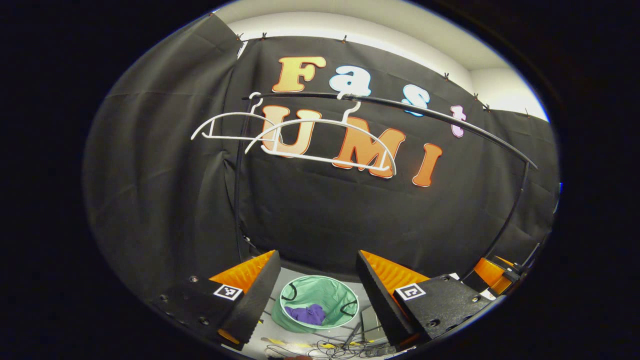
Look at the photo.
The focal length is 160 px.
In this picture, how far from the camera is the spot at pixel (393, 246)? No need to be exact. approx. 101 centimetres
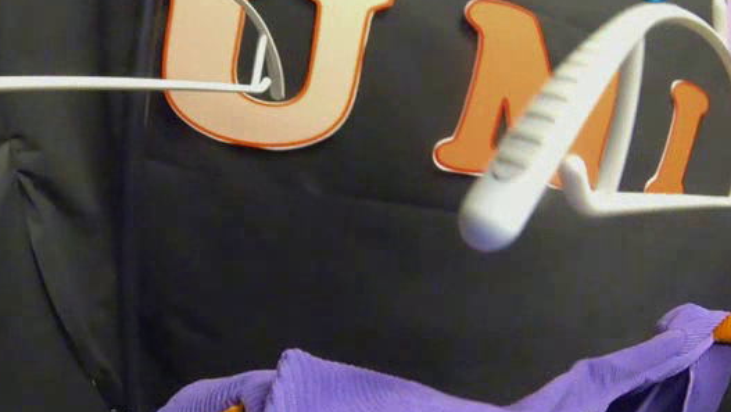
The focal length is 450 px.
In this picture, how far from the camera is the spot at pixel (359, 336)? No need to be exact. approx. 78 centimetres
